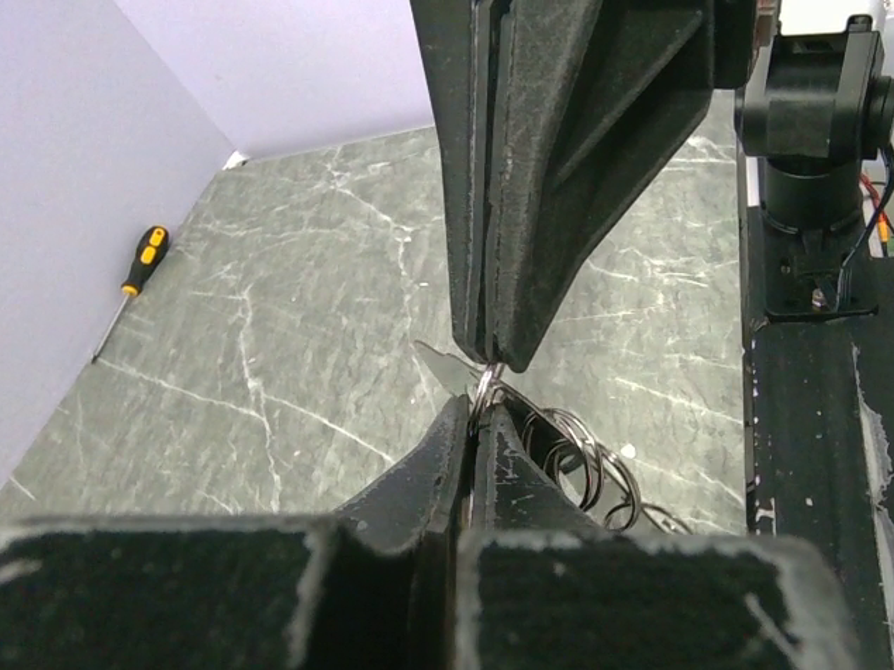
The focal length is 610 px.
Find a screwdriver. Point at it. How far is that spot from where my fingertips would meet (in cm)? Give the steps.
Where the fingertips would meet: at (480, 413), depth: about 14.9 cm
Screwdriver: at (156, 239), depth: about 76.2 cm
Forward = object depth - fingertip depth = 76.2 - 14.9 = 61.3 cm
Right of the fingertips: about -43.4 cm
Down from the fingertips: about -14.6 cm
Straight-line distance = sqrt(forward^2 + right^2 + down^2) = sqrt(61.3^2 + (-43.4)^2 + (-14.6)^2) = 76.5 cm
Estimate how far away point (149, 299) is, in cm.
72.6
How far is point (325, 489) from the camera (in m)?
0.471
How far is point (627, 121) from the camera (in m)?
0.135
